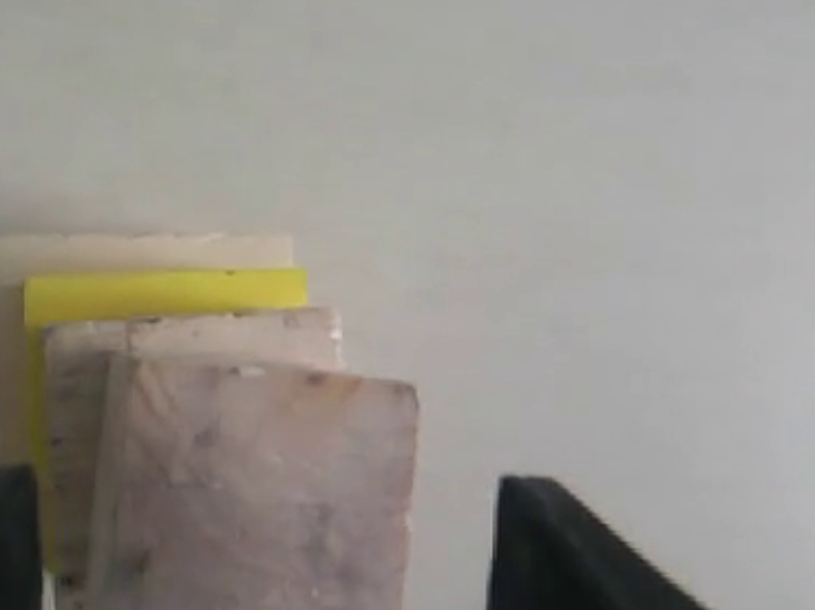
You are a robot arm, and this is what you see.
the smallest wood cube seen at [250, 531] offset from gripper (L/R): 0.4 cm left
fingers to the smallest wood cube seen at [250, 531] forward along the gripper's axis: 1.6 cm
